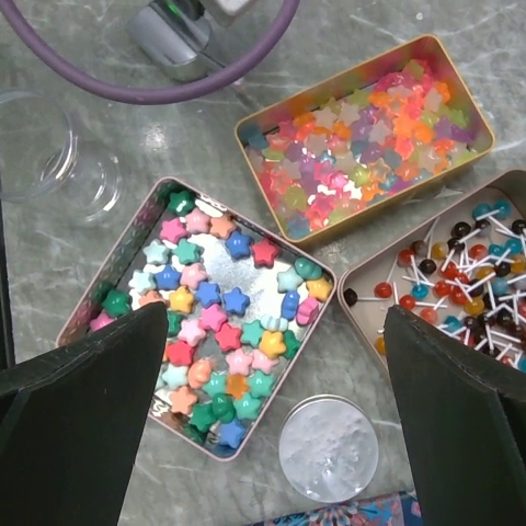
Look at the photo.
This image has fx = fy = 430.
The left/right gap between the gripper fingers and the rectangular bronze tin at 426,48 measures 12.4cm to the right.
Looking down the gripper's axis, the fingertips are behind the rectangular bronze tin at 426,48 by 30.2cm.
